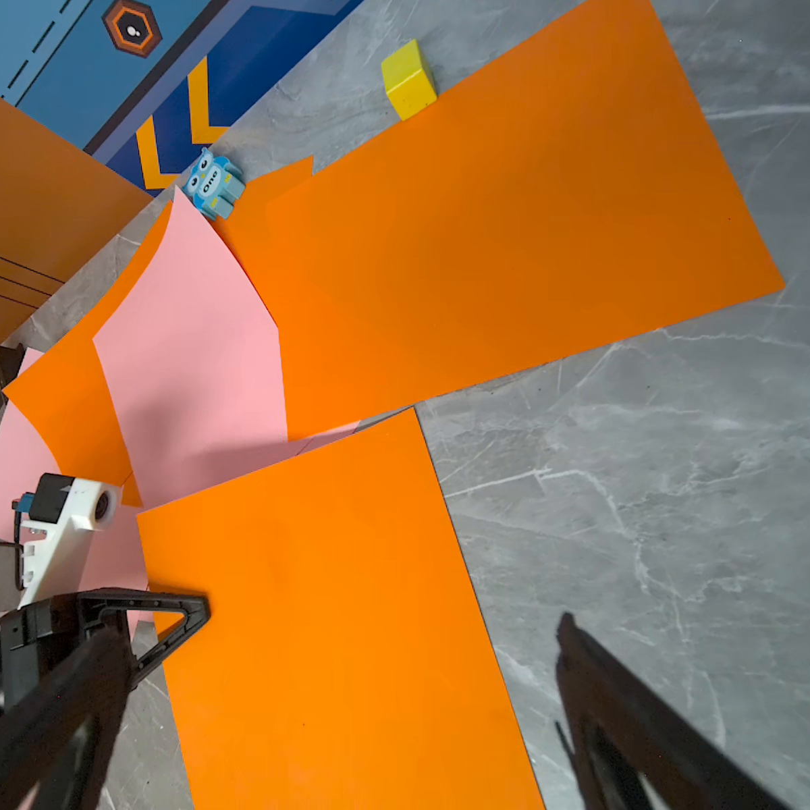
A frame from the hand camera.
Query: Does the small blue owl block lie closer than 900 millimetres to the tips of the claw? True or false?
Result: true
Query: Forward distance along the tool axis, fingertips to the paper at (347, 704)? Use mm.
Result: Looks like 114 millimetres.
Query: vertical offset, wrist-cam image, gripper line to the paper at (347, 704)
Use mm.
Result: Shift 205 millimetres down to line up.
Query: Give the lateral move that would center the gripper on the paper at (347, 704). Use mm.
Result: Close to 3 millimetres to the right.
